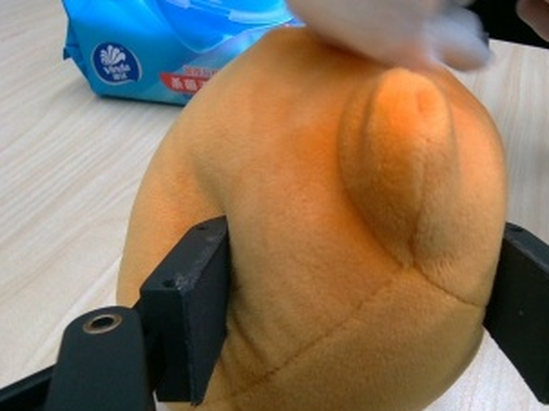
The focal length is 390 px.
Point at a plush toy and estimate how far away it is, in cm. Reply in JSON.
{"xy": [325, 238], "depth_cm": 7.4}
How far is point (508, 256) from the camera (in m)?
0.08
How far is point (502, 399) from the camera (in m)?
0.15
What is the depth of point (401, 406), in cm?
7.9
